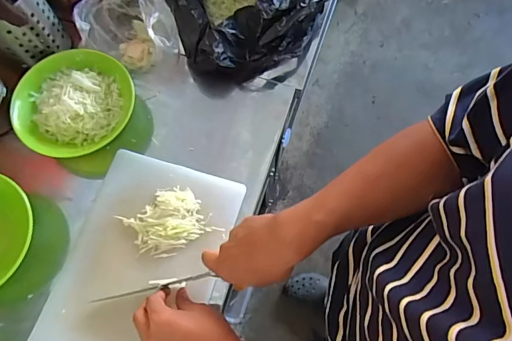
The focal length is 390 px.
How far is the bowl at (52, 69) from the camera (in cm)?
58.8
